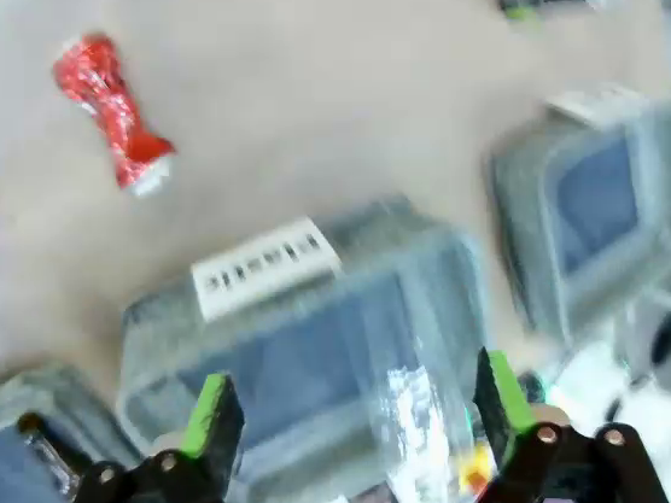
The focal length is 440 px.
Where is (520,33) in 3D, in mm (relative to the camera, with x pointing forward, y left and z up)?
(390, -193, 228)

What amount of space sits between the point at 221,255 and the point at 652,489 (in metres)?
0.338

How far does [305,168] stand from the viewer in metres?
0.364

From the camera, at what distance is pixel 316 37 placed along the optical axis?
0.337m

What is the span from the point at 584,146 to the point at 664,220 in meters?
0.276

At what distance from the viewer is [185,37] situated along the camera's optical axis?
306 mm

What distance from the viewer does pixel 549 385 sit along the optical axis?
69.8 centimetres

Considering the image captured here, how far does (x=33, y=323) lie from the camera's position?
321mm

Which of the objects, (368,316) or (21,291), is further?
(368,316)

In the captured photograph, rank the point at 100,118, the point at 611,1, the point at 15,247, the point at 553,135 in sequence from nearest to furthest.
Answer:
the point at 100,118 < the point at 15,247 < the point at 553,135 < the point at 611,1

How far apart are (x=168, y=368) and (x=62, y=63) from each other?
223 mm

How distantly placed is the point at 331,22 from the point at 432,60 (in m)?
0.101

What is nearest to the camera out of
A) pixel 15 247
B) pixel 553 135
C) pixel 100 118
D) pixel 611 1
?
pixel 100 118

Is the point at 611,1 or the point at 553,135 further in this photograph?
the point at 611,1

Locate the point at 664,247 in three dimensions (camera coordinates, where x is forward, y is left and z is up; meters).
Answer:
(0.489, -0.457, 0.007)

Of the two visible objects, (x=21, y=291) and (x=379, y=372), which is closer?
(x=21, y=291)

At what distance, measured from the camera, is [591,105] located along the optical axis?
0.398 metres

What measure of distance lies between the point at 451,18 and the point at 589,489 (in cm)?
39.8

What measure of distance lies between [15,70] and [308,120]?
0.256 metres

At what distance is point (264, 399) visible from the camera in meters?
0.402

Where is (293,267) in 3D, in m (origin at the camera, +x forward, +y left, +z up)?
(0.322, 0.031, -0.011)

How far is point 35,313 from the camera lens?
320 millimetres

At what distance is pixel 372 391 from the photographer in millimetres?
434
